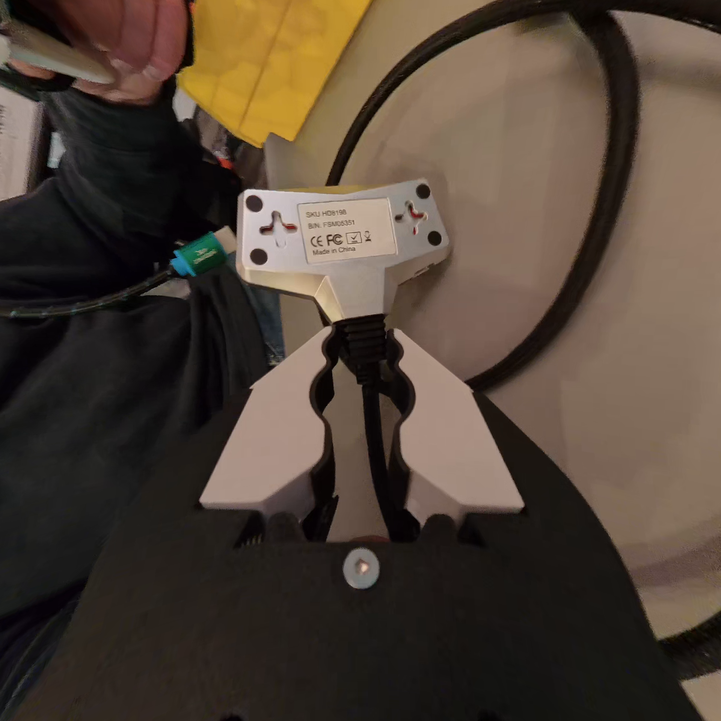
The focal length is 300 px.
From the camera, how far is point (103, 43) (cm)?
16.4 cm
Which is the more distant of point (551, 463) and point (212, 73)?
Point (212, 73)
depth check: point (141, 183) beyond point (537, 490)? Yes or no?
Yes
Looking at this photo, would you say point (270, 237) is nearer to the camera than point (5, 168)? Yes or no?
Yes
